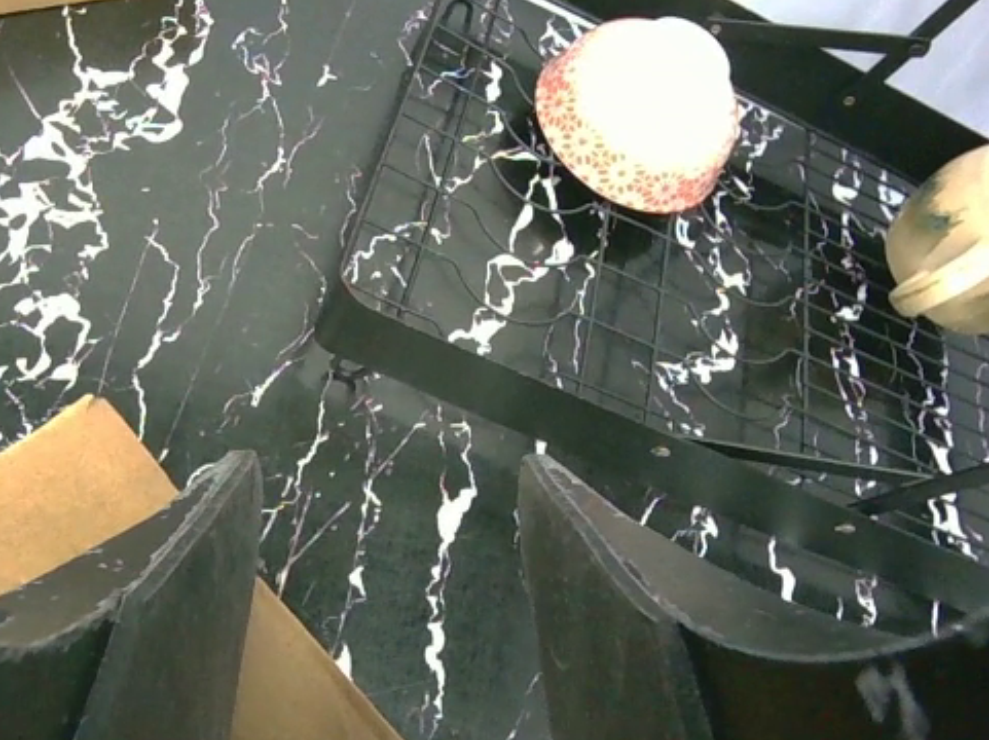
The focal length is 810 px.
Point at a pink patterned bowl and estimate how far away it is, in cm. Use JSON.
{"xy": [638, 112], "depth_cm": 40.5}
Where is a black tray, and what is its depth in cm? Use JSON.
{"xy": [733, 327], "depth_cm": 45.6}
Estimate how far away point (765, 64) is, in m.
0.47
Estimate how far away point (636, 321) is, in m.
0.43
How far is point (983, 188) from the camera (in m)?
0.42
